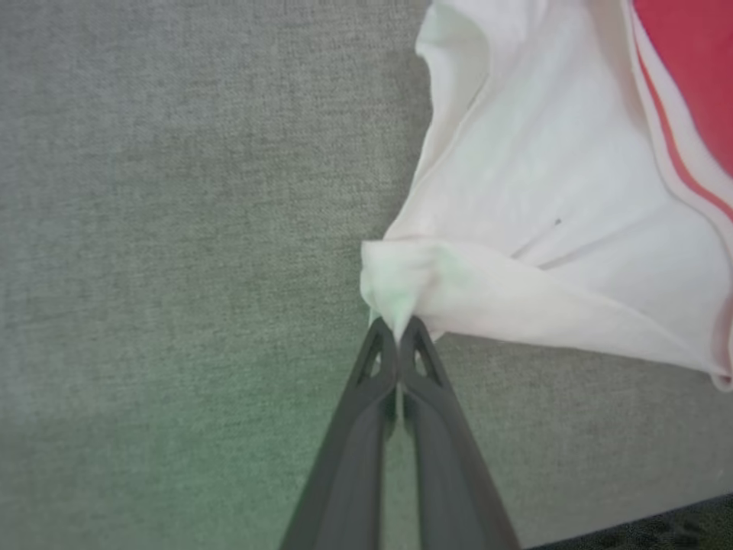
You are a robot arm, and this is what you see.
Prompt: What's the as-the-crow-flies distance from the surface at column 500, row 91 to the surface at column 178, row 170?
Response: 9.3 cm

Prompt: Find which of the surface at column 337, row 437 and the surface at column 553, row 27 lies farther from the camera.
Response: the surface at column 553, row 27

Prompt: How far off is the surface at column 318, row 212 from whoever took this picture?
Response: 10.6 cm

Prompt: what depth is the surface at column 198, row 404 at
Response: 10.8 cm

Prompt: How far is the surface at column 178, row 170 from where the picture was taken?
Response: 10.9 cm

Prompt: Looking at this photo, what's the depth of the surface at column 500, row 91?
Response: 9.9 cm

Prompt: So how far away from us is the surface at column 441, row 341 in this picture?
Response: 11.0 cm

